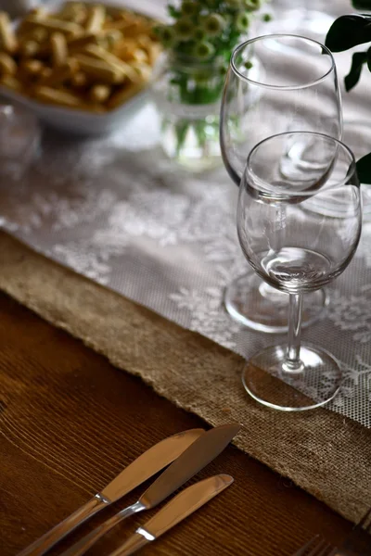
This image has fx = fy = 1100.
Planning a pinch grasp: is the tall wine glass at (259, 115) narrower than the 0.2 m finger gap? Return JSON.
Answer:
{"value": true}
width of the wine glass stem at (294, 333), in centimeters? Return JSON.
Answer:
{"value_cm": 0.8}
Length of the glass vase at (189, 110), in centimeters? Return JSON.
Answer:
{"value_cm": 9.3}
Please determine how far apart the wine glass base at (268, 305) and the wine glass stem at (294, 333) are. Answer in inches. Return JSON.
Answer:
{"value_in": 3.4}
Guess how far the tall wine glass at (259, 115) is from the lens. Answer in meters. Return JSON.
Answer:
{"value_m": 0.792}
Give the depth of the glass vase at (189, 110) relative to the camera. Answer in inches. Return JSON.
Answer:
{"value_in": 35.3}
